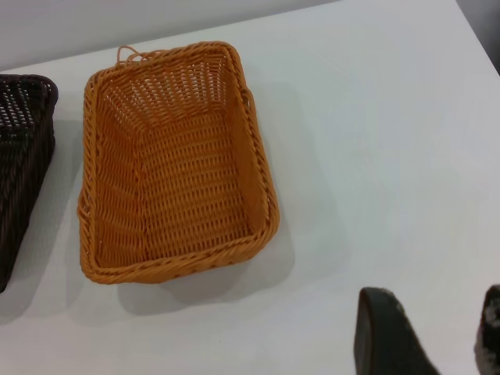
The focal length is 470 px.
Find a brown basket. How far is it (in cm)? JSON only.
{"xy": [173, 164], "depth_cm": 60.0}
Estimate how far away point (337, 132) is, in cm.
59.3
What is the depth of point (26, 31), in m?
0.72
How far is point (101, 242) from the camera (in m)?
0.48
